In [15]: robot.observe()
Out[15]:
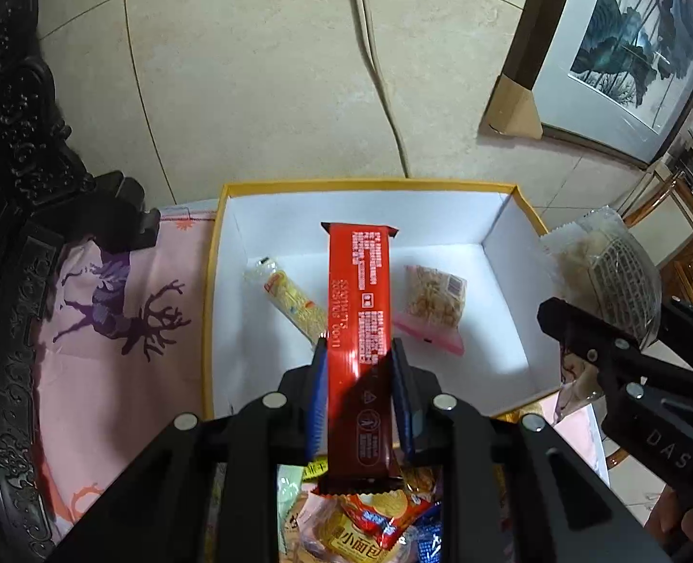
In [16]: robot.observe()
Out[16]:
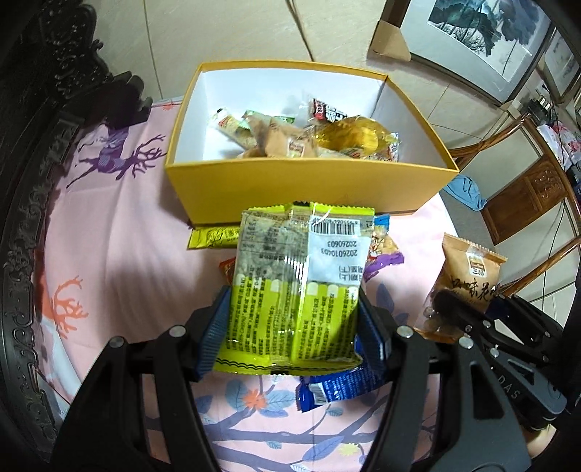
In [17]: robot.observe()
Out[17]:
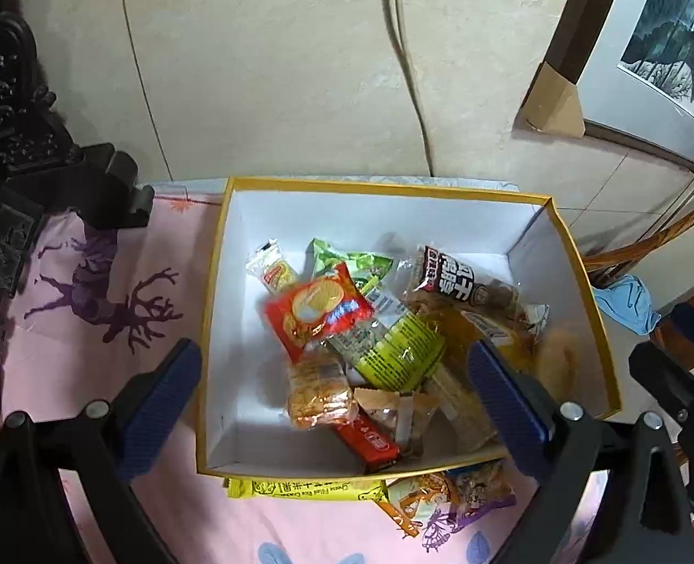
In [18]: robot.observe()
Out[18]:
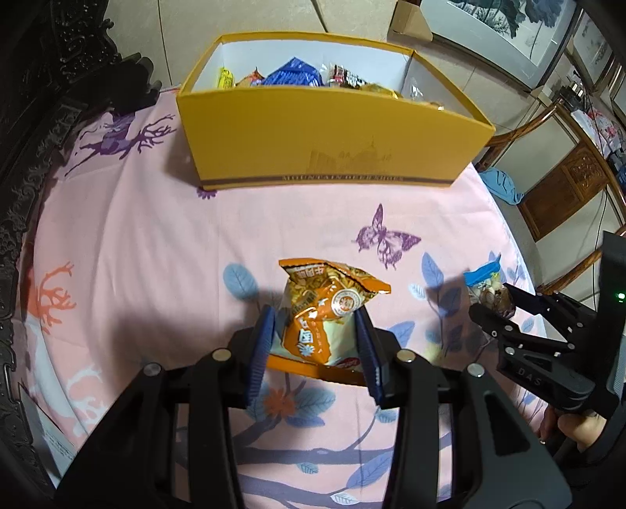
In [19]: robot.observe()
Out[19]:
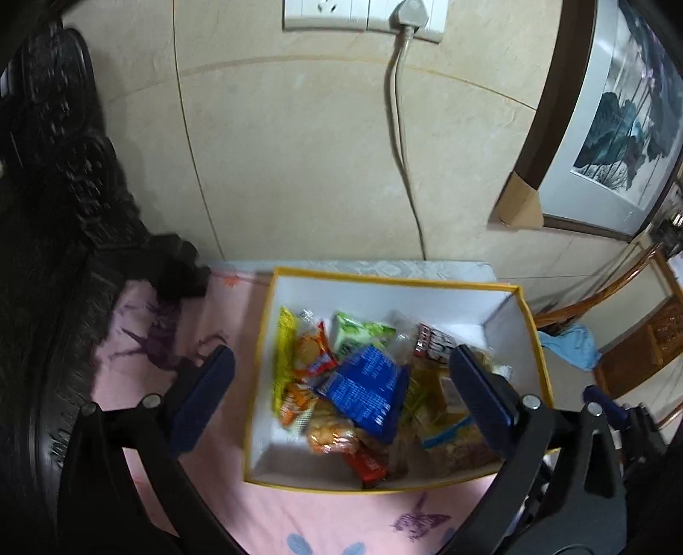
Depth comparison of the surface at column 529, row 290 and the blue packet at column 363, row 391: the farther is the surface at column 529, row 290.
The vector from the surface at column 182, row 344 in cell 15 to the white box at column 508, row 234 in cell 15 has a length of 0.400 m.
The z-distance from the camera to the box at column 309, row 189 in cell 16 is 0.214 m.
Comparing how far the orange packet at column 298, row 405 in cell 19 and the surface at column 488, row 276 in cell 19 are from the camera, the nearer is the orange packet at column 298, row 405 in cell 19.
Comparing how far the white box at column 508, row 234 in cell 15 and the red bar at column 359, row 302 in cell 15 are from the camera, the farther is the white box.
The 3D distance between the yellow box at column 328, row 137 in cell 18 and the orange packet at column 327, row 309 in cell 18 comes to 0.156 m.
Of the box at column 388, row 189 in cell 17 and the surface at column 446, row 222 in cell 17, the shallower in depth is the box at column 388, row 189 in cell 17.
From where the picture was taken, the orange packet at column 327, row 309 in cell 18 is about 0.105 m away.
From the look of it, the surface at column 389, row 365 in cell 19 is 0.259 m from the camera.
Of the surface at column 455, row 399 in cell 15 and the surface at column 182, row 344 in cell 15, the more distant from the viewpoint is the surface at column 182, row 344 in cell 15.
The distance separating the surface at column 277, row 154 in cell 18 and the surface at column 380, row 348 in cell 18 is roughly 0.184 m.
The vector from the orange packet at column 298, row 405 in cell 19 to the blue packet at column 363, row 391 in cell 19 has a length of 0.081 m.
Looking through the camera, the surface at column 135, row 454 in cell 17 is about 0.064 m away.
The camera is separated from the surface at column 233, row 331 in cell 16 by 0.099 m.
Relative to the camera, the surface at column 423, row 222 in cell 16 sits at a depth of 0.315 m.
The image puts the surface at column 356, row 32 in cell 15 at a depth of 0.239 m.
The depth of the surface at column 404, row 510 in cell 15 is 0.178 m.
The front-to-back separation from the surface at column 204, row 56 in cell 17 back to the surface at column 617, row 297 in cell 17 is 0.430 m.
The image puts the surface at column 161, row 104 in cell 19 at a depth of 0.215 m.
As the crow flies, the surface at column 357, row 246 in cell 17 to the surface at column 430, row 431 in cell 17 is 0.204 m.
